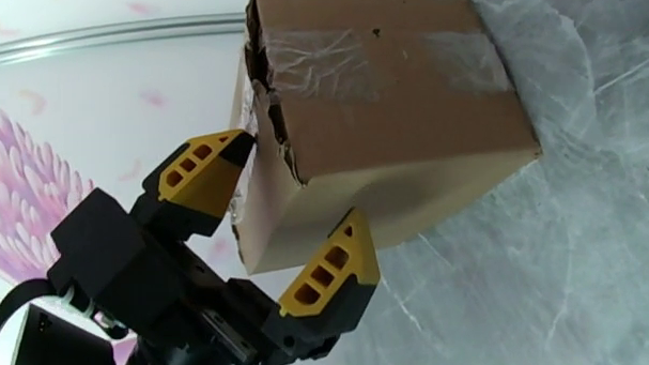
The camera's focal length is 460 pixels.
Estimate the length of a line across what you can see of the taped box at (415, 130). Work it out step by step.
Actual span ≈ 17.4 cm
Endpoints: (251, 132), (532, 129)
Span in pixels = √((532 − 251)² + (132 − 129)²) = 281 px
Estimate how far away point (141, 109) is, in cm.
72.4
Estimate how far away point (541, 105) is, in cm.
26.8
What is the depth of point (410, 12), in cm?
28.6
